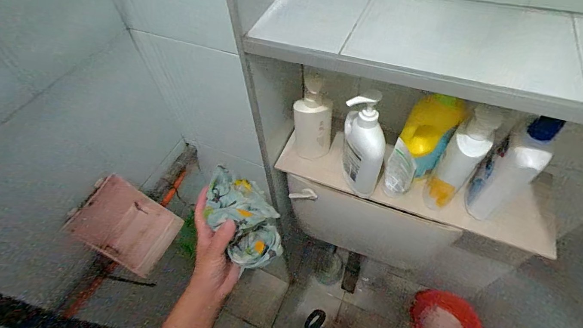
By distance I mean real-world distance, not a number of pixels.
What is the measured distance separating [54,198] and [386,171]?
61.0 centimetres

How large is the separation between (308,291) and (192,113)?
3.319 feet

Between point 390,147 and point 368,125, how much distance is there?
0.109 meters

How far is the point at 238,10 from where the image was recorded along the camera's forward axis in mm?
446

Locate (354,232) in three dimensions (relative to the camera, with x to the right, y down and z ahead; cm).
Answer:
(27.1, 29.1, 132.0)

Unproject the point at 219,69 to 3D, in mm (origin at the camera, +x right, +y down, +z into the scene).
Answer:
(-194, -255, 830)

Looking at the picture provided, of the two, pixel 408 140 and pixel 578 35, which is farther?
pixel 408 140

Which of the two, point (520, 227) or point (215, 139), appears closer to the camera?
point (520, 227)

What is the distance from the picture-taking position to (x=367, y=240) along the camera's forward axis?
51.19 inches

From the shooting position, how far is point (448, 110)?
22.72 inches

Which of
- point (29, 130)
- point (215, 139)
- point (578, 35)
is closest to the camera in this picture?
point (29, 130)

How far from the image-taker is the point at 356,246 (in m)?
1.316

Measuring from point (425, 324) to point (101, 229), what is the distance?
121.4 cm

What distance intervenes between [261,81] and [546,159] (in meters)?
0.481

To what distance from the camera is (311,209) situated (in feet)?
4.057

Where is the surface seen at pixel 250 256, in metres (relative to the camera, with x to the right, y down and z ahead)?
(-0.053, 0.119, 0.397)

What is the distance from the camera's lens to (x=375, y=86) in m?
0.587

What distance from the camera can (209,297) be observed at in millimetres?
394

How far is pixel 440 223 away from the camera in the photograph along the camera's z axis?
0.667 metres

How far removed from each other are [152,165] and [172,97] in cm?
17.0

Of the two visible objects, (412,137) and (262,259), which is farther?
(412,137)

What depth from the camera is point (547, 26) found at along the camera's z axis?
1.502 feet

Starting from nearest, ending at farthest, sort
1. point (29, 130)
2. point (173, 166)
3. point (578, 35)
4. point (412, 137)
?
1. point (29, 130)
2. point (578, 35)
3. point (412, 137)
4. point (173, 166)
